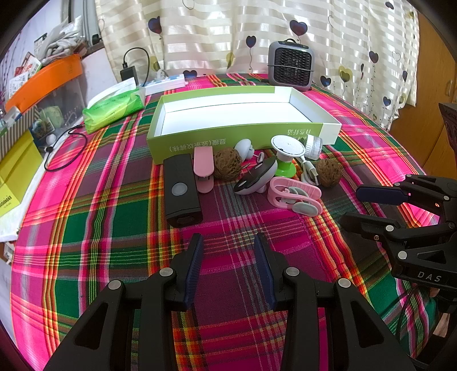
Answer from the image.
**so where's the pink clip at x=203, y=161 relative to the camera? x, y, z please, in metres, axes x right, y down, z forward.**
(-0.022, -0.028, 0.153)

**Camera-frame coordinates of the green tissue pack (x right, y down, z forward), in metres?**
(-0.234, -0.166, 0.262)

